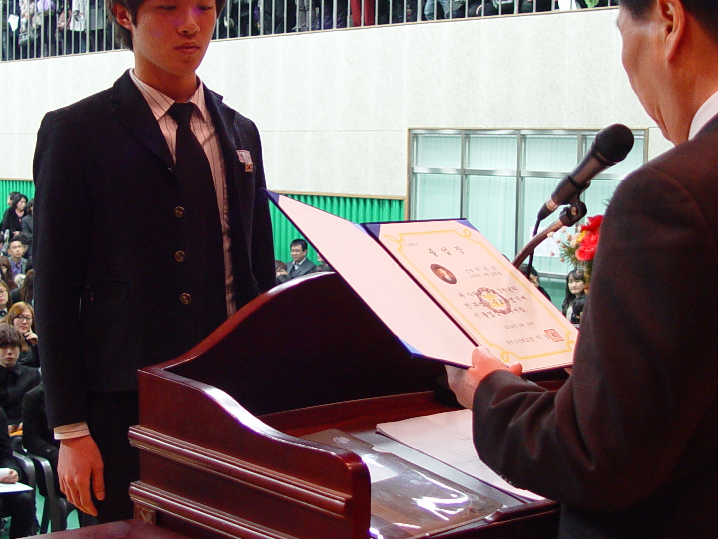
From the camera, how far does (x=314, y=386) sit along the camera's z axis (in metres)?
1.77

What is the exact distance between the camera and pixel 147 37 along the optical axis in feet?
5.76

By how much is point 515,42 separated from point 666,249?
860 centimetres

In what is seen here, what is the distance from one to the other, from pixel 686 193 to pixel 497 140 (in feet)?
29.4

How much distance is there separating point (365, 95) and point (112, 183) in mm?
9186

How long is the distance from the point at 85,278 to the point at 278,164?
10134 mm

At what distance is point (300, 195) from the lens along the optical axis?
11.8 metres

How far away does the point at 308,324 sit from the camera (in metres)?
1.73

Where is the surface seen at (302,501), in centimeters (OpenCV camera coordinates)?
(-6, 26, 124)

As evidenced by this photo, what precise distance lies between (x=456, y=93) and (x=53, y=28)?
6.71 m

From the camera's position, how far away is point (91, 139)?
5.69 feet

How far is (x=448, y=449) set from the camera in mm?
1594

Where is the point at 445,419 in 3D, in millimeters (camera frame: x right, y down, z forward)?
(133, 231, 1725)

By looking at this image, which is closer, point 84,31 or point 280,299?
point 280,299

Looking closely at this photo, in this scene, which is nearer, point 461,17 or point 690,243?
point 690,243

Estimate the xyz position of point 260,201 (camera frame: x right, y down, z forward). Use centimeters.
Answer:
(-17, -12, 193)

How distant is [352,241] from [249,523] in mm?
379

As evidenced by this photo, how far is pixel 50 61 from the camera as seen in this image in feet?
47.0

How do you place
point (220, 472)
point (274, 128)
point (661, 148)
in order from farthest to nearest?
1. point (274, 128)
2. point (661, 148)
3. point (220, 472)

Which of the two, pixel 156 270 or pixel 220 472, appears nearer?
pixel 220 472

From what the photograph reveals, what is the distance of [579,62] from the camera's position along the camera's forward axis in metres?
8.96

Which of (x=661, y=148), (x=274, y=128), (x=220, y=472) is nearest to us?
(x=220, y=472)

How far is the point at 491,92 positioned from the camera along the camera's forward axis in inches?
380
